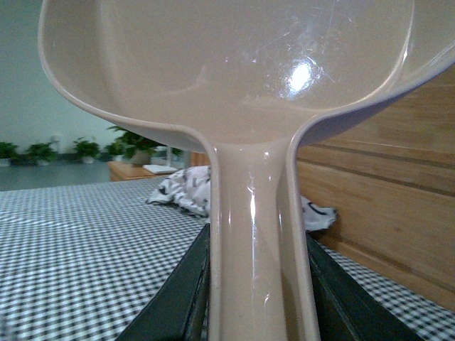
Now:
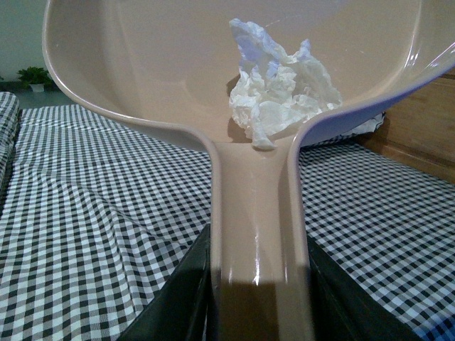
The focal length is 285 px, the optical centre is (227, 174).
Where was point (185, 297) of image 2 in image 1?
on the gripper
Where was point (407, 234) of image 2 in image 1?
out of view
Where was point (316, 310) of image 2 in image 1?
on the gripper
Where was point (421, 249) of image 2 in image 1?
out of view
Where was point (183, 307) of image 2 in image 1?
on the gripper
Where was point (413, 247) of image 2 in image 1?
out of view
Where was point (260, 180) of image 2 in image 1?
moved
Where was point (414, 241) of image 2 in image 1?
out of view
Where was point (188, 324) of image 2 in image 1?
on the gripper
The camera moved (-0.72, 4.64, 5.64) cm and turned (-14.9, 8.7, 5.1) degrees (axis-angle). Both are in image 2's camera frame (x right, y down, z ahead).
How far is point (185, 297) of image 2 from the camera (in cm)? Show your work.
Same point in image 1: it moves with the camera, so can't triangulate
Depth by eye ≈ 6.8 cm
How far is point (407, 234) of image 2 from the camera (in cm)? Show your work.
Same point in image 1: out of view, so can't triangulate
Depth by eye ≈ 56.1 cm
